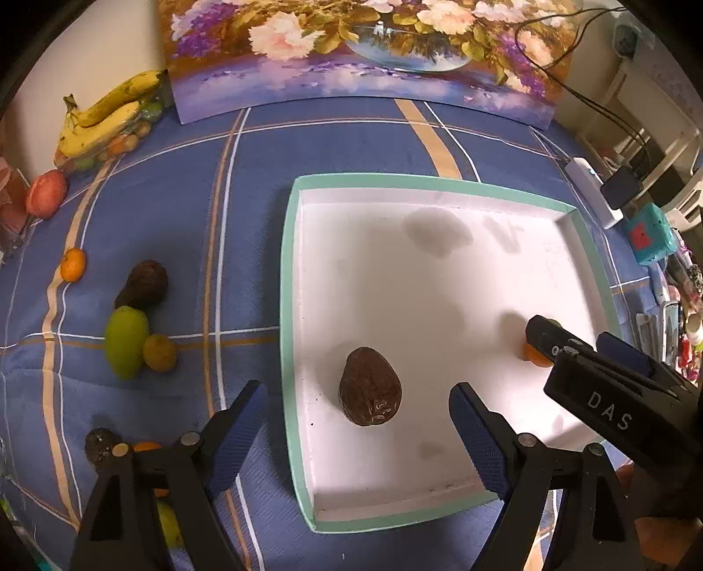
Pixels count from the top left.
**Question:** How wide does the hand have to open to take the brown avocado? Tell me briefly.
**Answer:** Looks like 3.4cm.

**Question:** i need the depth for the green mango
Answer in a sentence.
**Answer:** I'd say 12.9cm.

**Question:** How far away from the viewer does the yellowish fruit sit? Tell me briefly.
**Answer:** Maybe 13.9cm.

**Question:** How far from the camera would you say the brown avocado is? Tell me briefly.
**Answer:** Roughly 13.4cm from the viewpoint.

